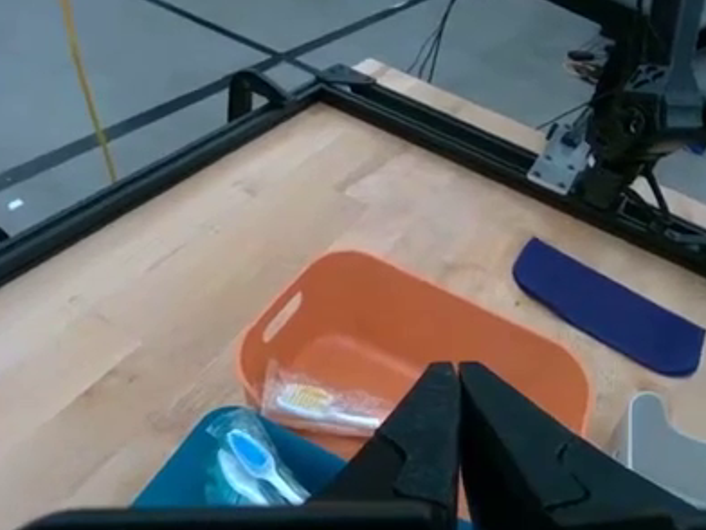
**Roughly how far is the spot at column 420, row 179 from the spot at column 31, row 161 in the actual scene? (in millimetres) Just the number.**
1670

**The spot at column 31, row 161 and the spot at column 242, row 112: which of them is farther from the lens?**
spot at column 31, row 161

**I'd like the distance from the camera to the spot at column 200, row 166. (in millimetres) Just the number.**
591

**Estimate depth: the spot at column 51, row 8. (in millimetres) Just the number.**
2755

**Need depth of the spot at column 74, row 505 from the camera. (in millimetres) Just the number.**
329

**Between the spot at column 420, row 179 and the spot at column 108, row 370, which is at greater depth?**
spot at column 420, row 179

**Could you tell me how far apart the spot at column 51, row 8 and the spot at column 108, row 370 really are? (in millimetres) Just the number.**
2911

